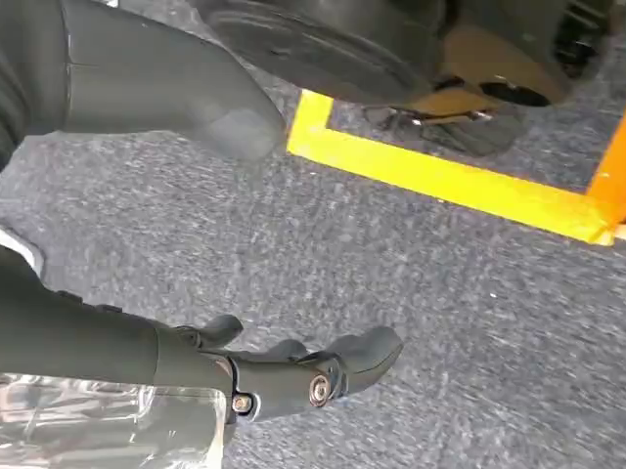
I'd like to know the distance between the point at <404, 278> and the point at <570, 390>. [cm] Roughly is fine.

28

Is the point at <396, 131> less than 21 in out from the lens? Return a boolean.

false

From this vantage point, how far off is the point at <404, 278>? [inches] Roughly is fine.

28

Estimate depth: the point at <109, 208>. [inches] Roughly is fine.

38

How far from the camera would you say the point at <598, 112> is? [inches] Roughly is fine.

23

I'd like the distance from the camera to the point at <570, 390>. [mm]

626

